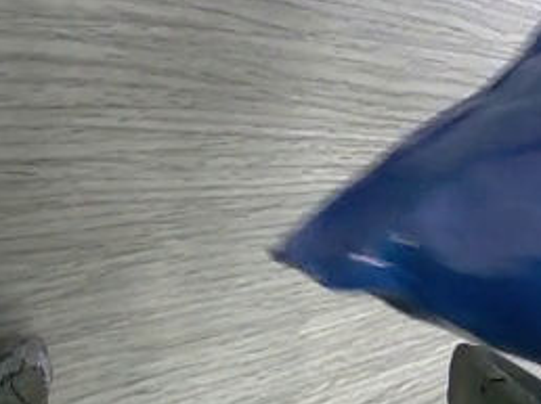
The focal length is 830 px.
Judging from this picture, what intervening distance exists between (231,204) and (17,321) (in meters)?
0.06

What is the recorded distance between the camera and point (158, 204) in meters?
0.17

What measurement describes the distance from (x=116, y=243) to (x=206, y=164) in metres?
0.03

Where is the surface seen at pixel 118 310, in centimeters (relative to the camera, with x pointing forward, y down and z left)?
(16.4, 2.2, 3.0)

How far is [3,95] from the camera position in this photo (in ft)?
0.47

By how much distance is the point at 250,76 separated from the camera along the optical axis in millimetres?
192

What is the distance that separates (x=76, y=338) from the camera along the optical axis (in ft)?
0.51

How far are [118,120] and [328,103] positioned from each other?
6.9cm

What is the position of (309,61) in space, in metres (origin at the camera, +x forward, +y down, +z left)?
(0.209, -0.035, -0.010)

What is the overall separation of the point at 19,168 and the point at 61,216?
12 mm

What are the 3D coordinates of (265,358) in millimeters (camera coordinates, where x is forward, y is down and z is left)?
(197, 38, 1)

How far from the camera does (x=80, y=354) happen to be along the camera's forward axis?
0.513 feet

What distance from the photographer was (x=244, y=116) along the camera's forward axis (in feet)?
0.63

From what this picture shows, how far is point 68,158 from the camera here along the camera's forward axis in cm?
15.4

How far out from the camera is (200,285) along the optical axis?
7.13 inches

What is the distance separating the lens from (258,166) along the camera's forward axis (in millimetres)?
195

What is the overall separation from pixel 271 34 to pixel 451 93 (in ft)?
0.29
